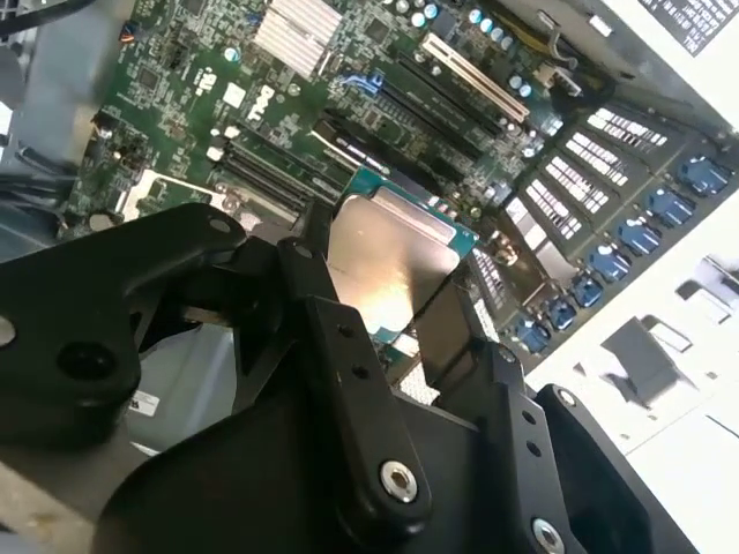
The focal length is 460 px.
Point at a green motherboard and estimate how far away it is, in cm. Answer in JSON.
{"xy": [222, 121], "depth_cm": 32.6}
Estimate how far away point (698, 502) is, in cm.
63.1
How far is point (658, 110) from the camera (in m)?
0.248
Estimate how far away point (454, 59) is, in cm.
29.5
